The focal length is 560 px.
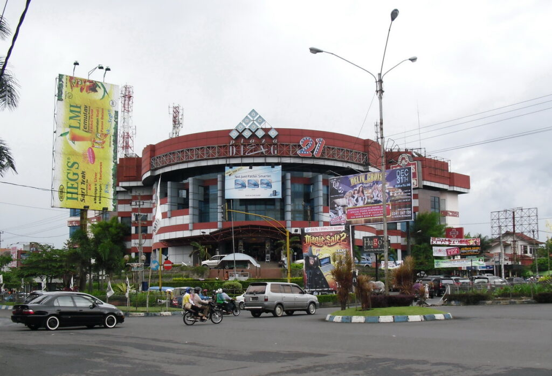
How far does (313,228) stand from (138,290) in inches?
556

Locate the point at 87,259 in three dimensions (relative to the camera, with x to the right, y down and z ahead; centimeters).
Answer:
(-1497, 568, 4459)

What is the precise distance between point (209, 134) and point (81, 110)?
56.6ft

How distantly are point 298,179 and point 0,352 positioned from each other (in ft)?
203

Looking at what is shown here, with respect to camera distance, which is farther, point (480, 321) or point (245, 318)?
point (245, 318)

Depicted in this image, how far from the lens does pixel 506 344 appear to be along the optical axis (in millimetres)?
12766

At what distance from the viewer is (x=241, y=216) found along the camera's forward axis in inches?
2896

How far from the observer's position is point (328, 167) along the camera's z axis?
74.1m

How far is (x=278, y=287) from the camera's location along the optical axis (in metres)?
27.8

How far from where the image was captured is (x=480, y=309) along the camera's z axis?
27.9 metres

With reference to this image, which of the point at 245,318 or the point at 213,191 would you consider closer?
the point at 245,318

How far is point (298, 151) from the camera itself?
230ft

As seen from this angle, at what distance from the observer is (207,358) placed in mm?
11781

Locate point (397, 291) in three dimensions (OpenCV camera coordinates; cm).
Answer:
(861, 738, 3991)

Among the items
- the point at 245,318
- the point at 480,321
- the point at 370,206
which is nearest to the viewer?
the point at 480,321

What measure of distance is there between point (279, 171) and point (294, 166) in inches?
151

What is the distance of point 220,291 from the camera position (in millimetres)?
28422

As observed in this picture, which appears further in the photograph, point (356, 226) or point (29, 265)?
point (356, 226)

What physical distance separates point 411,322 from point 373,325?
62.2 inches

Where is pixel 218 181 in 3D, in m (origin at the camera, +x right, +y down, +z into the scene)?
(-7.51, -0.87, 72.69)

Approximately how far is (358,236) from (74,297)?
58.9m

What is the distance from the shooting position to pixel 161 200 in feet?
260

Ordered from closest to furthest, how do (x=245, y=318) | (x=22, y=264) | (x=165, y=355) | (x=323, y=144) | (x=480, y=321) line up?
(x=165, y=355) → (x=480, y=321) → (x=245, y=318) → (x=22, y=264) → (x=323, y=144)
